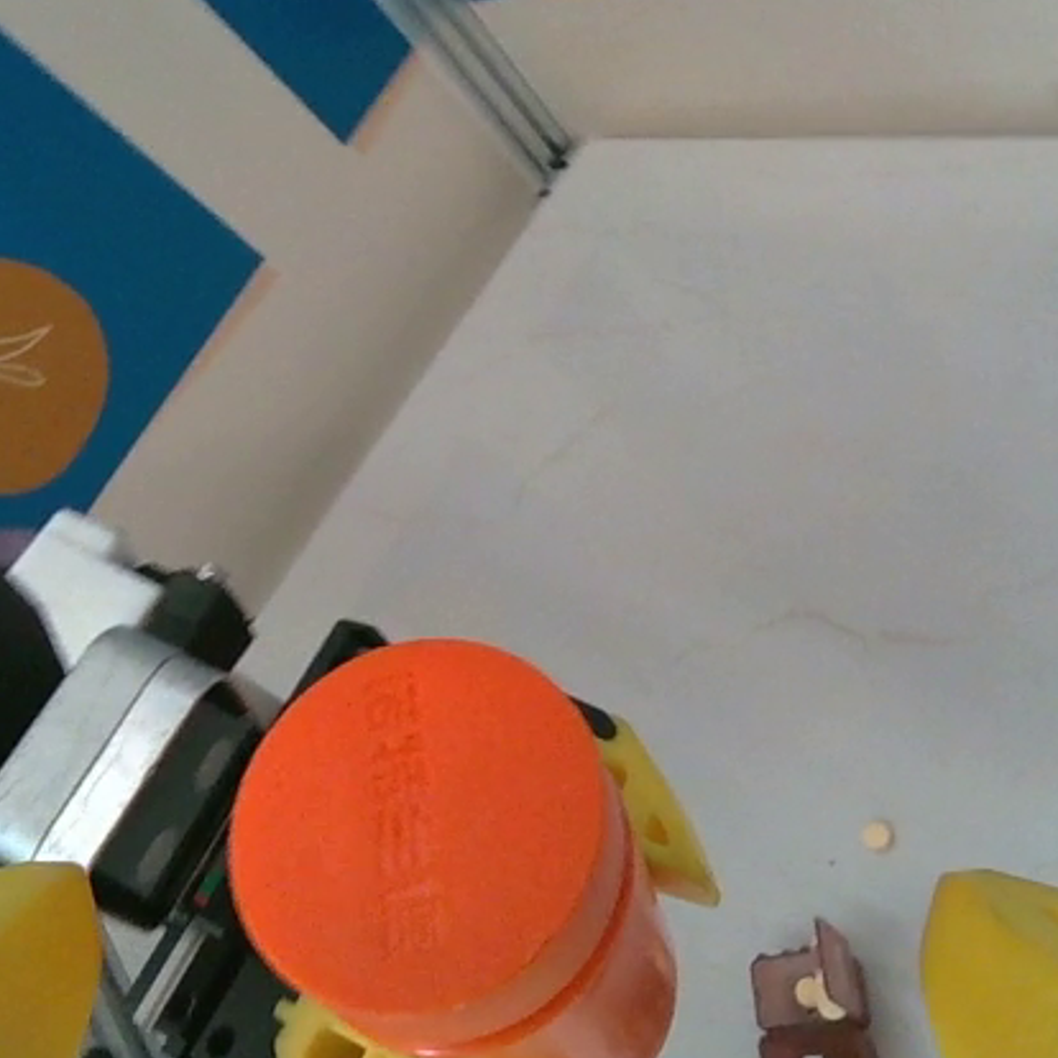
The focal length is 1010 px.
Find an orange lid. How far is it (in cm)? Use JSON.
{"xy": [430, 836], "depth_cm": 11.0}
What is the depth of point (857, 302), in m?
0.553
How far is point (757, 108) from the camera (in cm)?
68.0
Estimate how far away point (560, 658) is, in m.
0.562
